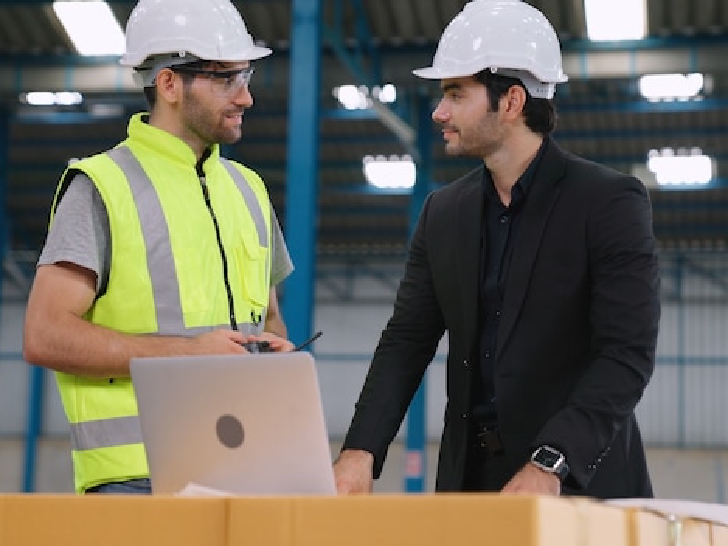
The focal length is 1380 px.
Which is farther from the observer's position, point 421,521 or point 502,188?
point 502,188

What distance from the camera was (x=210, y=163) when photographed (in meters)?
4.37

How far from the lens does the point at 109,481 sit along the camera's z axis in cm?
386

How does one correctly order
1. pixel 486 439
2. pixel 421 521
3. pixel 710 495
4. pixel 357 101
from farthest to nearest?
pixel 710 495, pixel 357 101, pixel 486 439, pixel 421 521

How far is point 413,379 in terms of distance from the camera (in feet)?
13.8

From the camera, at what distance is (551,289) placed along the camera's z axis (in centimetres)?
389

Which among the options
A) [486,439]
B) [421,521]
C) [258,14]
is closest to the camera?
[421,521]

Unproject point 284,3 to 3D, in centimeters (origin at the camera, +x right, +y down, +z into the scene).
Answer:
(-103, -352, 1809)

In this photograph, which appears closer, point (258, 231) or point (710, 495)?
point (258, 231)

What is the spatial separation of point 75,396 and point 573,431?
142 cm

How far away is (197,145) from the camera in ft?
14.2

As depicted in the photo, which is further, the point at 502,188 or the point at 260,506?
the point at 502,188

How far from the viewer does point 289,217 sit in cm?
1276

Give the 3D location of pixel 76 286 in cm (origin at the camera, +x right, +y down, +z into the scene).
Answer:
(-81, 4, 389)

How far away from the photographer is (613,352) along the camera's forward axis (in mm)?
3709

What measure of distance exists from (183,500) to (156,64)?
2.16 metres

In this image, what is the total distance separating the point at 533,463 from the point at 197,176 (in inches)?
58.9

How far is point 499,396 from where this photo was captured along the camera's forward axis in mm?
3875

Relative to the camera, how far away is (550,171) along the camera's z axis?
405 cm

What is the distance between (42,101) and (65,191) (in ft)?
59.8

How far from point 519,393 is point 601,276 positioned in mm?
396

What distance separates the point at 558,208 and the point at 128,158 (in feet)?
4.28

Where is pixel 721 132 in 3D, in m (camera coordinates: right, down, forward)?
(5.93, -2.33, 22.99)
